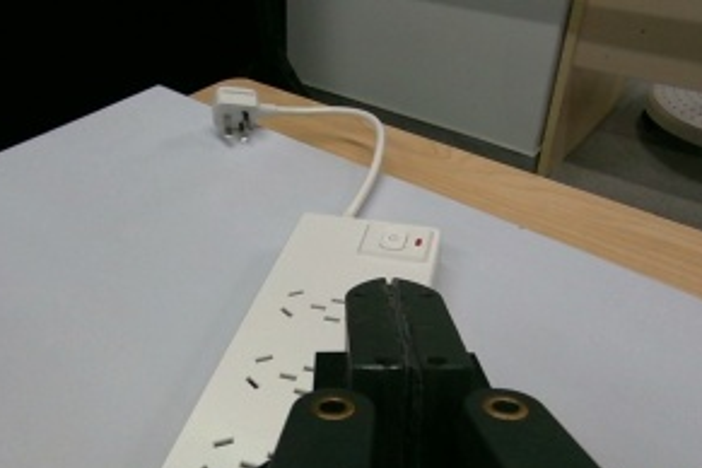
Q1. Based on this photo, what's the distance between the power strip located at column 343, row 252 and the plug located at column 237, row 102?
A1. 20.8 cm

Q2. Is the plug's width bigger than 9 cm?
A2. no

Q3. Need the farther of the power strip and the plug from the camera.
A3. the plug

